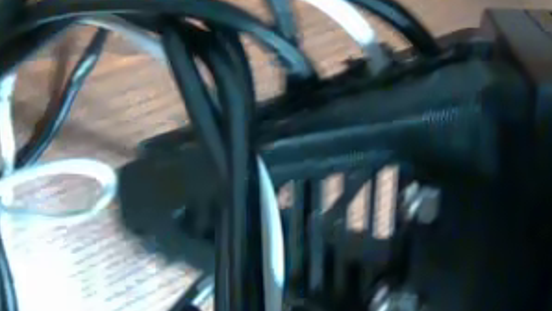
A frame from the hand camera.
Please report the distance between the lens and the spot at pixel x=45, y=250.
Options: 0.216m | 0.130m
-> 0.216m
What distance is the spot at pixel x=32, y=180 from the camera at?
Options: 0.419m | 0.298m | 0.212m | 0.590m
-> 0.212m
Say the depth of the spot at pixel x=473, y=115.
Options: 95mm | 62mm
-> 95mm
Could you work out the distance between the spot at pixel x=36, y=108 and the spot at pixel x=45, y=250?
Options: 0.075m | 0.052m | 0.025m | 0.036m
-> 0.052m
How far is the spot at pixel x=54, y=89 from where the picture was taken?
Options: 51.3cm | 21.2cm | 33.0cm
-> 21.2cm
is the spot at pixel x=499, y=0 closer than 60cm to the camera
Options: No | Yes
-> Yes
